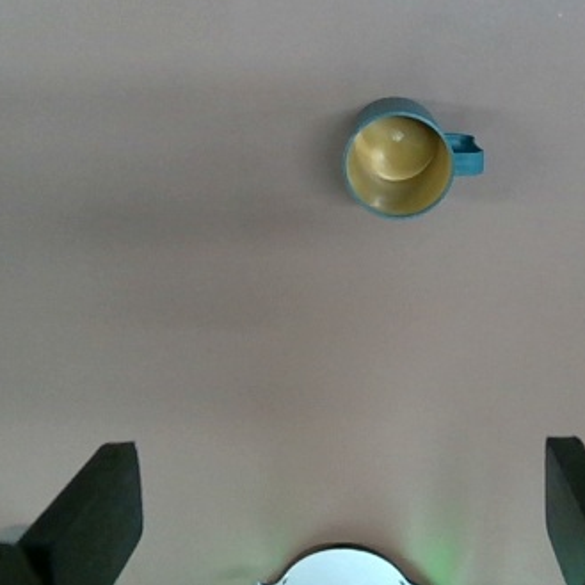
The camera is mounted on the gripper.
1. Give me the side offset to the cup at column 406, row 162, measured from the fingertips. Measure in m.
0.030 m right
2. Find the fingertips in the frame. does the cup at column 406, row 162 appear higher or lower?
higher
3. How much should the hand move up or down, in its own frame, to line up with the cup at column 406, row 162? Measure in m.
0.044 m up
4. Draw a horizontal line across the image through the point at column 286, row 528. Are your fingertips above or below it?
above
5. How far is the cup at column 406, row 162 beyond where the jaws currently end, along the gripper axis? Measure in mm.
429 mm
